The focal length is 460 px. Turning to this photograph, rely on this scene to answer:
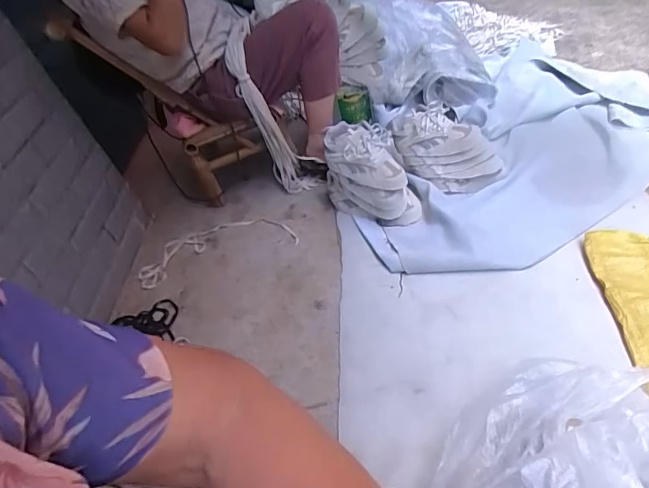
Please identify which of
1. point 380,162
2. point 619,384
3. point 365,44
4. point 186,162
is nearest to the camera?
point 619,384

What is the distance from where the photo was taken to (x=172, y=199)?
155.0 centimetres

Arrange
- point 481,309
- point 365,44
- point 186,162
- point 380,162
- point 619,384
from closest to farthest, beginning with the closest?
1. point 619,384
2. point 481,309
3. point 380,162
4. point 365,44
5. point 186,162

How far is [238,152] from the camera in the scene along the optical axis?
4.452ft

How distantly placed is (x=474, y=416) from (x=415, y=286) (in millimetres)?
389

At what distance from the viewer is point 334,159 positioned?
1.148 meters

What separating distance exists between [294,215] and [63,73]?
76.2 cm

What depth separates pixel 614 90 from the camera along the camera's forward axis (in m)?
1.373

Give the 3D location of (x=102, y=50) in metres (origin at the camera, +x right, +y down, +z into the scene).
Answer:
(-0.511, -0.452, 1.139)

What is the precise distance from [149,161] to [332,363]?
94.9 centimetres

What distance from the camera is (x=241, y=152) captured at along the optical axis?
1.364 metres

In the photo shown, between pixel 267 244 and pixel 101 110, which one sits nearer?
pixel 267 244

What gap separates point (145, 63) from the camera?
3.922 ft

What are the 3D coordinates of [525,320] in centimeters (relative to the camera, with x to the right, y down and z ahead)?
(38.8, 14.8, 86.3)

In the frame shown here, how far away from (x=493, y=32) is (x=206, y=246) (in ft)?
4.685

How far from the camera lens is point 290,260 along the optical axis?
121.2 cm

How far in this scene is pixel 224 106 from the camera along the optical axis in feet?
4.075

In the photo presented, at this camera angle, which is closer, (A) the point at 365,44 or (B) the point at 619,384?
(B) the point at 619,384

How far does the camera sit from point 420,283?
103.3cm

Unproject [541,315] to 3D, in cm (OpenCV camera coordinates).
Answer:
(42.1, 13.7, 86.2)

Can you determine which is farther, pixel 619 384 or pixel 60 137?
pixel 60 137

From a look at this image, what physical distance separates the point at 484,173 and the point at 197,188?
0.835 m

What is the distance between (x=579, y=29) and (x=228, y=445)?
7.064 feet
